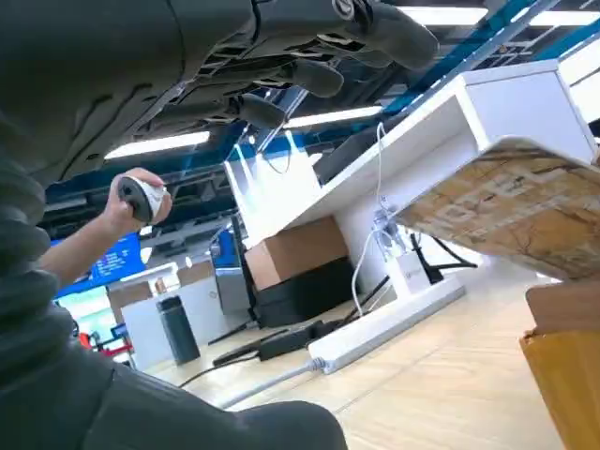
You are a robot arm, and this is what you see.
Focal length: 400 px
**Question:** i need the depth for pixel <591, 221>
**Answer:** 9 centimetres

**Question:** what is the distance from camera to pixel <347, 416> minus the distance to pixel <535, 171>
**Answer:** 20 centimetres

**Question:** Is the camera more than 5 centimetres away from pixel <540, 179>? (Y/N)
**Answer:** Y

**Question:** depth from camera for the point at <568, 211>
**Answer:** 8 centimetres

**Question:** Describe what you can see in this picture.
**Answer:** The view is tilted and shows a light wooden tabletop with a white shelf, a power strip, cables, boxes and a dark cylindrical bottle. Dark robot hand parts fill the top and left edges, and a person's hand holds a white and black object on the left. Behind them is a bright indoor room with strip lights on the ceiling and a blue screen.

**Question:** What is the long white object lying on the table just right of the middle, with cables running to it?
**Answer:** It looks like a white power strip with something plugged into it.

